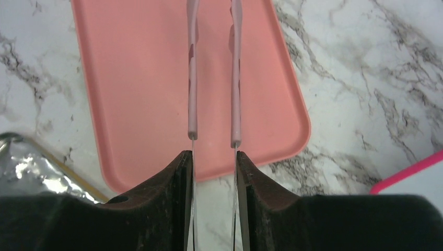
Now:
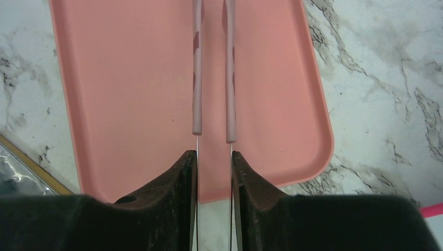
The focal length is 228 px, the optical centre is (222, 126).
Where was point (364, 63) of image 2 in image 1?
[332, 70]
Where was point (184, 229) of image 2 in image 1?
on the gripper
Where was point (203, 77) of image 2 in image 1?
[202, 86]
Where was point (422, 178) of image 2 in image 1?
[387, 161]
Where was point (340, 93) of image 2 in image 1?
[315, 95]
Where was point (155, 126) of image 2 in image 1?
[164, 127]
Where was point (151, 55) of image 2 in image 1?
[159, 69]
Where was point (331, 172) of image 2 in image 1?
[313, 160]
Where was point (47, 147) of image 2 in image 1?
[71, 149]
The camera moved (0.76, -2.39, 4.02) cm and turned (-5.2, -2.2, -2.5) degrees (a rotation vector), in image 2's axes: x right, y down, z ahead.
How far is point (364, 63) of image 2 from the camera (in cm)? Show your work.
Match in image 1: (332, 70)
Lens distortion: small
With the camera's turn undone = (332, 70) rotated by (5.2, 2.2, 2.5) degrees = (349, 51)
Disparity in x = 349 - 364 = -15 px
Pixels from centre = 349 - 222 = 127 px
Depth = (focal length · move right - pixels from centre · move ahead) / disparity = (228 · 0.76 - 127 · 4.02) / (-15) = (173.28 - 510.54) / (-15) = -337.26 / (-15) = 22.5 cm
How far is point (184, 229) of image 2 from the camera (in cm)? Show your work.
Match in image 1: it moves with the camera, so can't triangulate
Depth ≈ 9.4 cm
